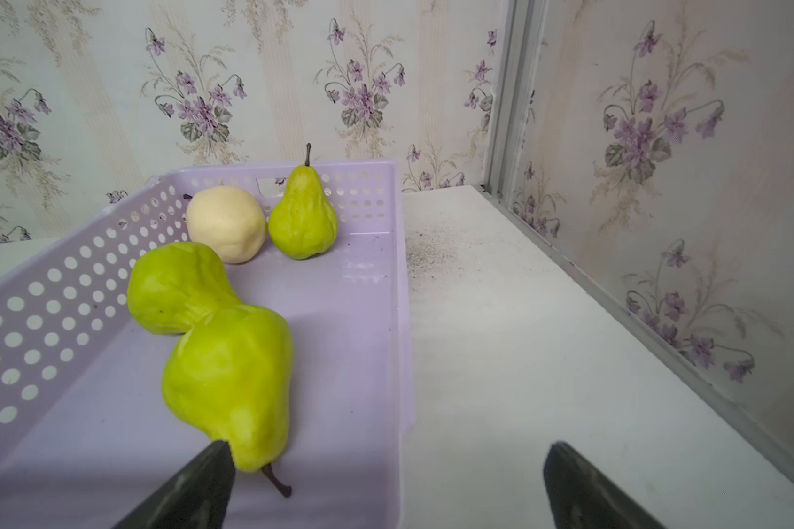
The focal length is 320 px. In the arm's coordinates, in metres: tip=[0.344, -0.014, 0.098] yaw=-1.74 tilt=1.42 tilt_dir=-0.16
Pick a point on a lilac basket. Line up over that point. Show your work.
Lilac basket: pixel (26, 318)
Going straight down, the gripper lands: below the image
Error right in the image ≈ -0.235 m
Error up in the image ≈ 0.104 m
Image right, in the arm's axes = (cos(yaw), sin(yaw)) = (cos(-1.74), sin(-1.74)) = (-0.168, -0.986)
Image up, in the arm's axes = (-sin(yaw), cos(yaw)) = (0.986, -0.168)
Move = error right × image right + error up × image up = -0.235 × (-0.168, -0.986) + 0.104 × (0.986, -0.168) = (0.142, 0.214) m
Goal = tip + move = (0.344, -0.014) + (0.142, 0.214) = (0.486, 0.200) m
Distance to move = √(0.142² + 0.214²) = 0.257 m
Already lined up (within 0.02 m)? 0.257 ≥ 0.02, so no
